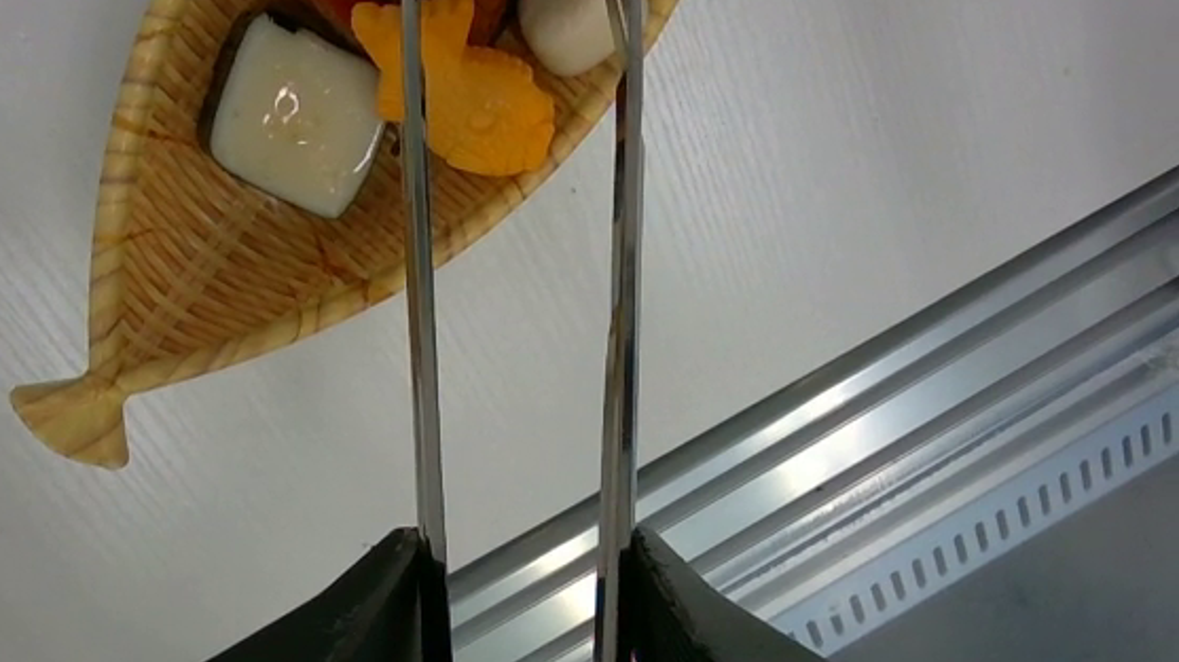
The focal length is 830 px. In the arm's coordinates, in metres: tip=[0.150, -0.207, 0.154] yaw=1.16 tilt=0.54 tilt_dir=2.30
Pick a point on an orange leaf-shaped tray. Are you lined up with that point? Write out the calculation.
Orange leaf-shaped tray: at (212, 273)
Where the gripper would land: (424, 344)
Error right in the image ≈ -0.062 m
Error up in the image ≈ 0.031 m
Image right, in the arm's axes = (cos(yaw), sin(yaw)) = (cos(1.16), sin(1.16)) = (0.399, 0.917)
Image up, in the arm's axes = (-sin(yaw), cos(yaw)) = (-0.917, 0.399)
Move = error right × image right + error up × image up = -0.062 × (0.399, 0.917) + 0.031 × (-0.917, 0.399) = (-0.053, -0.044) m
Goal = tip + move = (0.150, -0.207) + (-0.053, -0.044) = (0.097, -0.251) m
Length of the move = √((-0.053)² + (-0.044)²) = 0.069 m
Lined up (within 0.02 m)? 0.069 ≥ 0.02, so no
